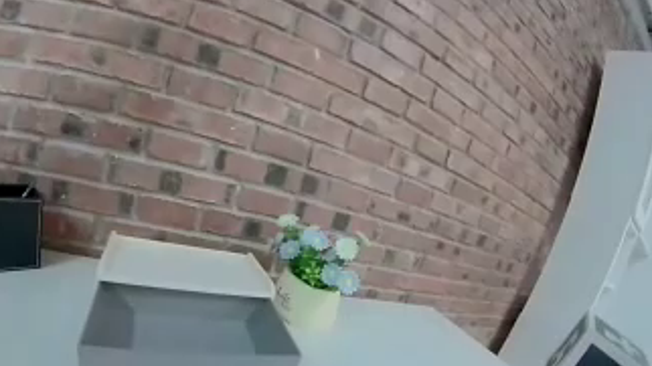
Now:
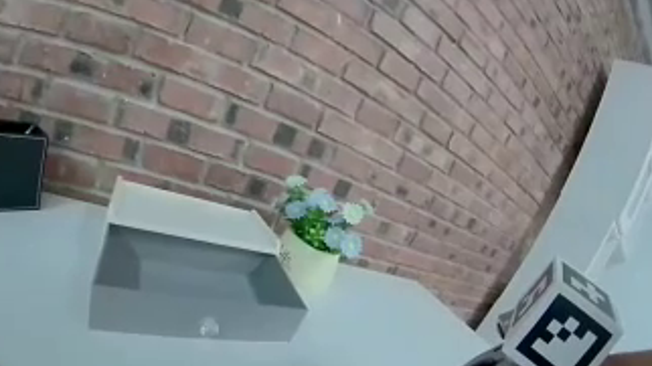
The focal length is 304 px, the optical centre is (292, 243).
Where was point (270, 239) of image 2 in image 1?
[264, 282]
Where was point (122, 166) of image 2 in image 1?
[118, 220]
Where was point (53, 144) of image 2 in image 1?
[51, 203]
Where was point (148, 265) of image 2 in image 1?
[142, 318]
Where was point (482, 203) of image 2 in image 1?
[491, 218]
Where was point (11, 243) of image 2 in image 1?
[11, 303]
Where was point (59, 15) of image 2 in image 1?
[46, 79]
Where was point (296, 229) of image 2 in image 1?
[293, 269]
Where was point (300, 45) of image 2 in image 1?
[281, 84]
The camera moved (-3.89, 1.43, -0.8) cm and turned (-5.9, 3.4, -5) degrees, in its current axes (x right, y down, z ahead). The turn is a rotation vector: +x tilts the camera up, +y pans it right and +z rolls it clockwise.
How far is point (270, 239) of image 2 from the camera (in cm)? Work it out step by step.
Same point in image 1: (264, 282)
Lens distortion: small
Corrected for the turn = (264, 282) rotated by (5.9, -3.4, 5) degrees = (244, 247)
Shift in x = 244 - 270 = -26 px
Pixels from centre = 244 - 292 = -48 px
Depth = (focal length · move right - pixels from centre · move ahead) / shift = (304 · (-3.89) - (-48) · (-0.8)) / (-26) = (-1182.56 - 38.4) / (-26) = -1220.96 / (-26) = 47.0 cm
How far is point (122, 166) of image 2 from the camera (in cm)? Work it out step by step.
Same point in image 1: (118, 220)
Lens distortion: too large to triangulate
Depth ≈ 49.8 cm
